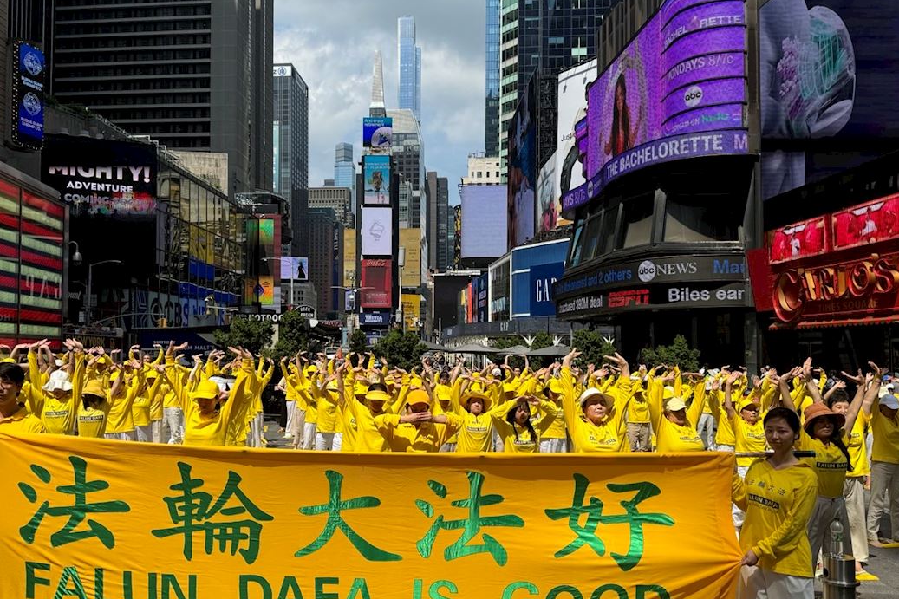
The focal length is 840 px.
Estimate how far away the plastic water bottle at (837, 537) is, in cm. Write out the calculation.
Endpoints: (834, 521), (837, 553)
Real size ≈ 23.9 cm
Apparent size = √((837 - 834)² + (553 - 521)²) = 32 px
Distance = focal length × real size / apparent size = 840 × 23.9 / 32 = 627.4 cm
